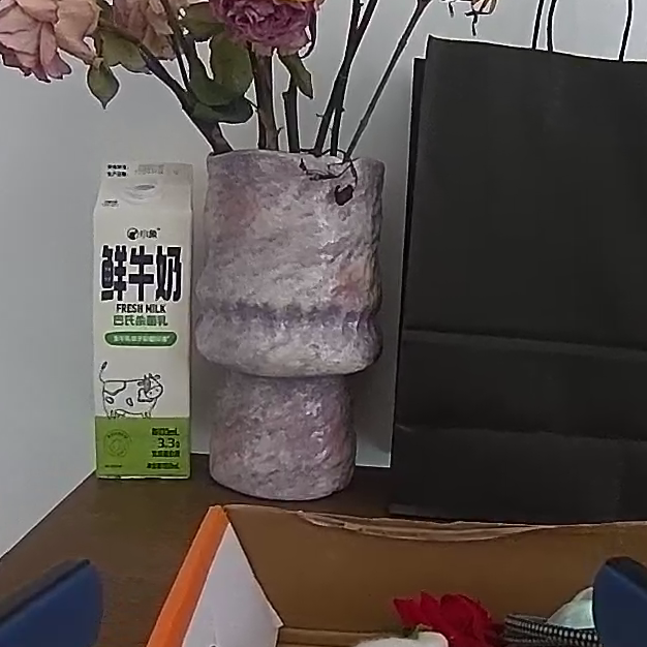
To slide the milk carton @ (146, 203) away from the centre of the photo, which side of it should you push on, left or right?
right
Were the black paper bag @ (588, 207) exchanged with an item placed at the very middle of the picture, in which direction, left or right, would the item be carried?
right
